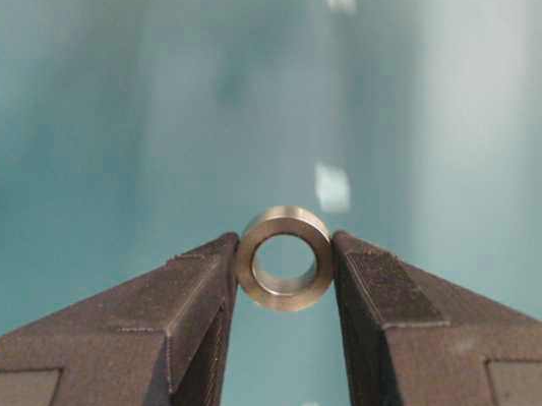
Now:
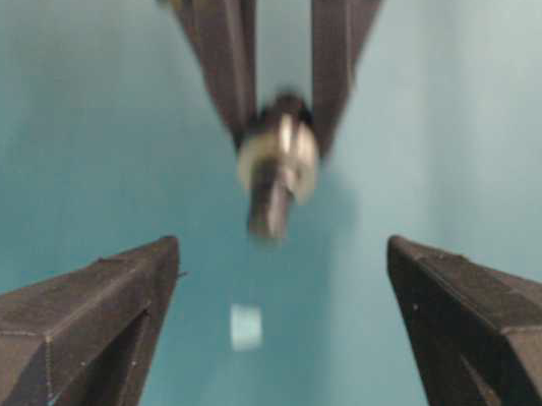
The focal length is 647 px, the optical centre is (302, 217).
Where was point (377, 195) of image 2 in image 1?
[481, 70]
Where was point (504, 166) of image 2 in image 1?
out of view
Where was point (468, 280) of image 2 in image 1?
on the gripper
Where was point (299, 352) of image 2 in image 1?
[393, 211]
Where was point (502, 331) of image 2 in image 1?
on the gripper
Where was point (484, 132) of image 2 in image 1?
out of view
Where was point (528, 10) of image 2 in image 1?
out of view
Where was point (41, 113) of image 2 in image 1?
out of view
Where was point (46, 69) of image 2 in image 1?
out of view
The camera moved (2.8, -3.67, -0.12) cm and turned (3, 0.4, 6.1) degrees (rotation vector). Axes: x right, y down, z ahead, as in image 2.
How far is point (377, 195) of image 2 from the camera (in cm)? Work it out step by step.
Match in image 1: (481, 70)
Lens distortion: small
Corrected for the turn = (481, 70) rotated by (-3, -0.4, -6.1) degrees = (460, 88)
Shift in y = 88 - 195 = -107 px
Pixels from centre = 88 - 217 = -129 px
Depth = (focal length * move down - pixels from centre * move ahead) / shift = (647 * (-3.67) - (-129) * (-0.12)) / (-107) = (-2374.49 - 15.48) / (-107) = -2389.97 / (-107) = 22.3 cm
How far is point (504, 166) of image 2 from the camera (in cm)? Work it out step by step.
Match in image 1: out of view, so can't triangulate
Estimated depth: about 22.6 cm
